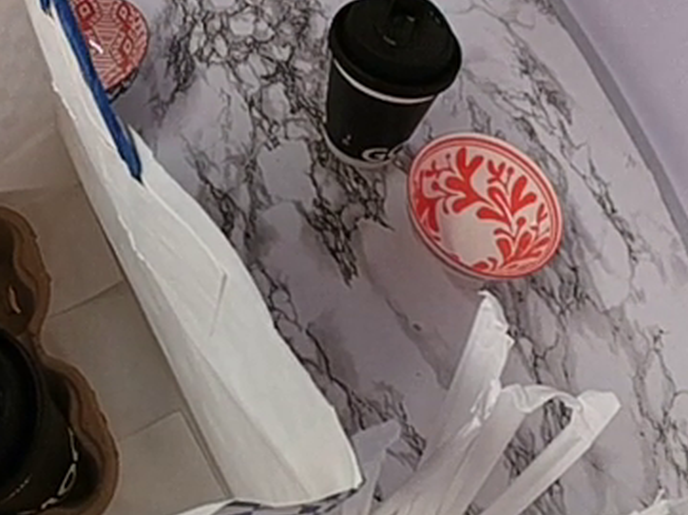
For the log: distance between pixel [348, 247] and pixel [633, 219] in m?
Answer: 0.264 metres
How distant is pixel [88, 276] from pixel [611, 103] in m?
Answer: 0.504 metres
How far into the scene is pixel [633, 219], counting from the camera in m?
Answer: 0.541 metres
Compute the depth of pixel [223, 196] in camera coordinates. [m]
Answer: 0.467 metres
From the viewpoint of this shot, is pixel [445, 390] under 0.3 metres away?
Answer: no
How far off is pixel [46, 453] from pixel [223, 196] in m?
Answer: 0.250 metres
